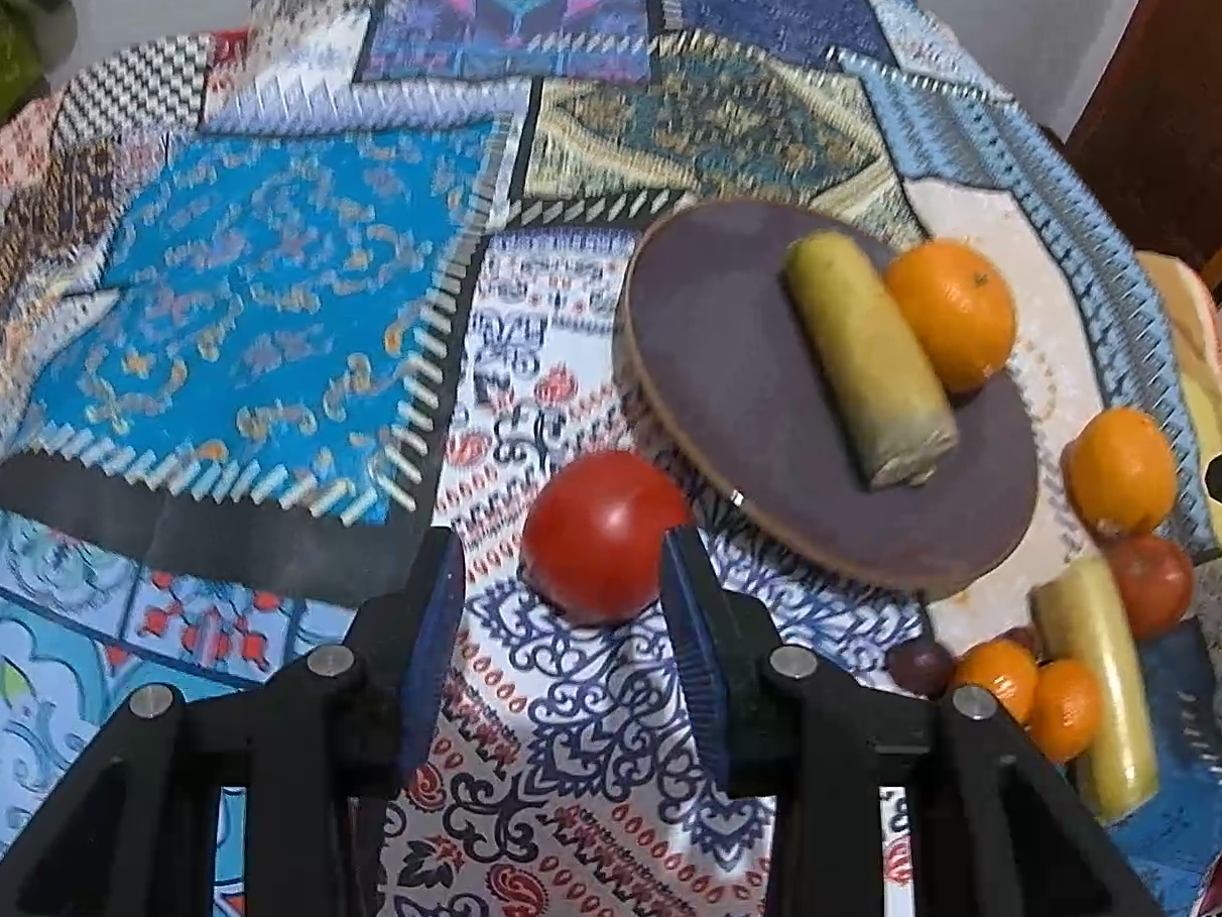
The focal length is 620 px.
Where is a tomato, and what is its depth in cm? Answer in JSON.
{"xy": [604, 532], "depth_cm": 15.5}
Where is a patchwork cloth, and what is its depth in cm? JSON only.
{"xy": [282, 300], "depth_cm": 23.7}
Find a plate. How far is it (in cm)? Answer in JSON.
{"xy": [694, 362], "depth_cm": 21.6}
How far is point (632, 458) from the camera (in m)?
0.171
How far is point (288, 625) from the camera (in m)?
0.157
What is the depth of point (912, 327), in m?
0.221
